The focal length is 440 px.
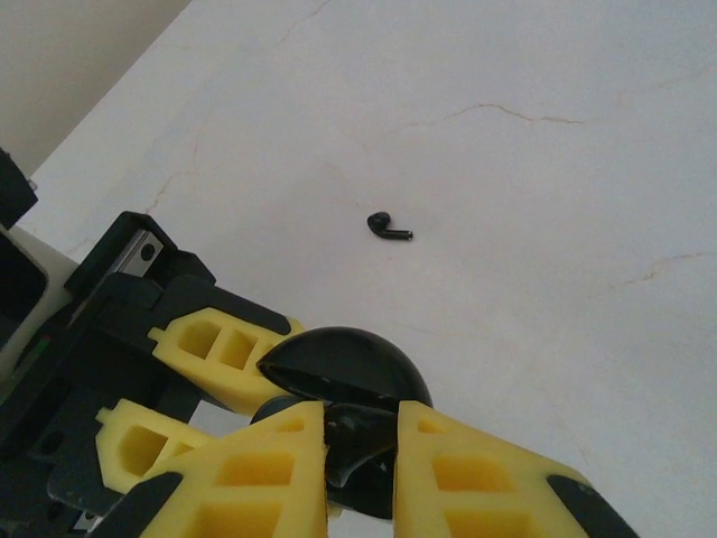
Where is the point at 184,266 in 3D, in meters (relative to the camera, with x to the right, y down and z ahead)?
(-0.064, 0.000, 0.164)

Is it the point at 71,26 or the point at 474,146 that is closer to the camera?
the point at 474,146

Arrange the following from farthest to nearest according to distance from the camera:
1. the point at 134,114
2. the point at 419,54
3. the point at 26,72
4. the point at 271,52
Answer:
the point at 26,72
the point at 134,114
the point at 271,52
the point at 419,54

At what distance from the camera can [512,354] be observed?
237mm

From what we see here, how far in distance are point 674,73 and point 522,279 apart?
162 mm

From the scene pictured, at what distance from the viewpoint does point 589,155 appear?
26.6 cm

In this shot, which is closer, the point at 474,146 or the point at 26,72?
the point at 474,146

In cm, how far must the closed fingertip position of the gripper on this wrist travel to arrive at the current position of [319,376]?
1.6

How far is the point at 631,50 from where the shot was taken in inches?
11.19

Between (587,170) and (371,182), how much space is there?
0.139m

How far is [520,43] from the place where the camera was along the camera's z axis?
1.046 ft

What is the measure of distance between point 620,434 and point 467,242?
12.8 centimetres

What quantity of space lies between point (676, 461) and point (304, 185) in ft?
0.905

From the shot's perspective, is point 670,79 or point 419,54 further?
point 419,54

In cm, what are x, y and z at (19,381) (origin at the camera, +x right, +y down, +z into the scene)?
(-9.1, 3.1, 11.8)

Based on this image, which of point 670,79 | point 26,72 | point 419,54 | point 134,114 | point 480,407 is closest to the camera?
point 480,407

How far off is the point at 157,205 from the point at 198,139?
0.239 feet

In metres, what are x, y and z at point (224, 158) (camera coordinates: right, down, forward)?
(-0.114, -0.095, 0.382)

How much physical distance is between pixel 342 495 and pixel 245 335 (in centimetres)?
5.1

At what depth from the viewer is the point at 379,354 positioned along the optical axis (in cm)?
10.4

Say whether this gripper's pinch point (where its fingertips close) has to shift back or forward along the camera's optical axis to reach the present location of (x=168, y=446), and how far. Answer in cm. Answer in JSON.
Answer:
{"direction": "forward", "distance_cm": 1.8}

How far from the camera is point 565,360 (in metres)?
0.227

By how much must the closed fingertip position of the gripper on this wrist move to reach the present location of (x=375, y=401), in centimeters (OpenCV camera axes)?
(0.3, -0.3, 0.7)

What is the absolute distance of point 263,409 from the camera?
117 mm

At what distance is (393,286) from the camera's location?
0.278 metres

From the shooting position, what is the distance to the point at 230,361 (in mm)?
126

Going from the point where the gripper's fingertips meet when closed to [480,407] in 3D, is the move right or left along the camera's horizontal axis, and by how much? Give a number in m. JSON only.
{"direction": "right", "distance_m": 0.065}
